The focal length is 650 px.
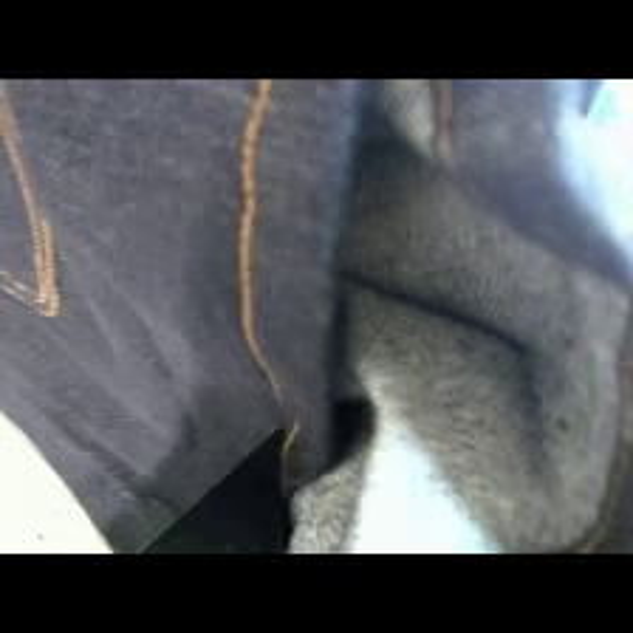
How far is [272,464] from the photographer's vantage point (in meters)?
0.166

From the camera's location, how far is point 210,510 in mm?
138
